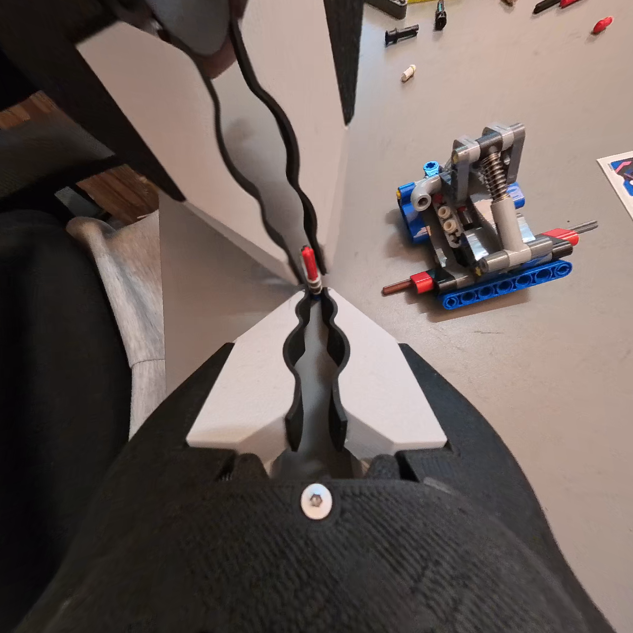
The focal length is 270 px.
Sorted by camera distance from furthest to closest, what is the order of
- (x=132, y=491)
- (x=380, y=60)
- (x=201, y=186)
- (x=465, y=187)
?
(x=380, y=60)
(x=465, y=187)
(x=201, y=186)
(x=132, y=491)

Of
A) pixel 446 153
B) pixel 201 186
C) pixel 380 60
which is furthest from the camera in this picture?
pixel 380 60

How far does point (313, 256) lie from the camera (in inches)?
4.71

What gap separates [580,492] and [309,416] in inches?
4.85

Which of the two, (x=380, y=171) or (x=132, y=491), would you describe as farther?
(x=380, y=171)

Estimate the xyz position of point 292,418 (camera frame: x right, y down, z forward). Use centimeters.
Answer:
(-0.6, 2.7, 7.1)

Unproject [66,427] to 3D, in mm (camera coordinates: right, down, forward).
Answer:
(-156, 70, 166)

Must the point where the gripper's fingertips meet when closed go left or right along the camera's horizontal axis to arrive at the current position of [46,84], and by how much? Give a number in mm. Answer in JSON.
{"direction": "left", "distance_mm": 70}

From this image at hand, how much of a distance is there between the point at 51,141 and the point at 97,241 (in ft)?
0.399

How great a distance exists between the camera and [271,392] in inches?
3.00

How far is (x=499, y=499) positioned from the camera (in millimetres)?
54

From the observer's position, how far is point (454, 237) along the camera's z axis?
134mm

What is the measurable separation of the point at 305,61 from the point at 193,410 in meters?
0.106

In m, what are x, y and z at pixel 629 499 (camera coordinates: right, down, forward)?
(0.133, 0.077, 0.112)

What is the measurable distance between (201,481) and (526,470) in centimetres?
14.0

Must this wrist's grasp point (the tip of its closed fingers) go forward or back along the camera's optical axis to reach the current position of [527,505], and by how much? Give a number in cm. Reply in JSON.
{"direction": "back", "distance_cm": 10.0}

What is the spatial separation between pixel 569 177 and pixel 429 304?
0.113 meters

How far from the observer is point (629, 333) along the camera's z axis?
129 millimetres

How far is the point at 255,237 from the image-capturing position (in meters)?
0.109

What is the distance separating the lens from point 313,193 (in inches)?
4.10

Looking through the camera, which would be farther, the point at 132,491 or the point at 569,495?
the point at 569,495

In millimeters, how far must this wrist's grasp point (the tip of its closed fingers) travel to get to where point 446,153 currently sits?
124

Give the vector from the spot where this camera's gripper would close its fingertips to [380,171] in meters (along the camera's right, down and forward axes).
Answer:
(0.042, -0.080, 0.021)

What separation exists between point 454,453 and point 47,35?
138mm

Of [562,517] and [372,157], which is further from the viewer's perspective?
[372,157]

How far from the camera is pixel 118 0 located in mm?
65

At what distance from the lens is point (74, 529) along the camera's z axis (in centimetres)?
15.5
